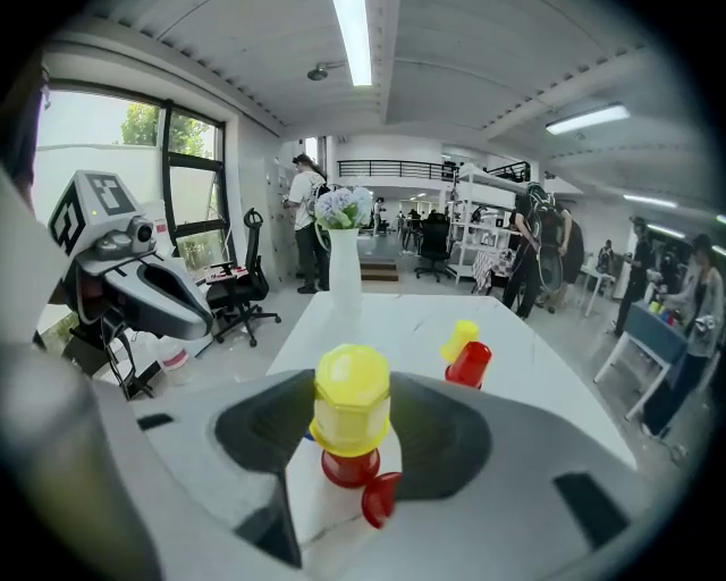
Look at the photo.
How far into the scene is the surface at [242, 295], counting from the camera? 132.0 centimeters or so.
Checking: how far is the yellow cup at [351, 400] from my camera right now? Close to 8.8 centimeters.
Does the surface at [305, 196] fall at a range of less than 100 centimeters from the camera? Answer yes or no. no
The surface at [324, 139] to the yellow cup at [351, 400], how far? Around 629.8 centimeters.
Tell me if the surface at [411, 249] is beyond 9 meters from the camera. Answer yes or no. no
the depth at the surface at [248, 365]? Approximately 118.4 centimeters.
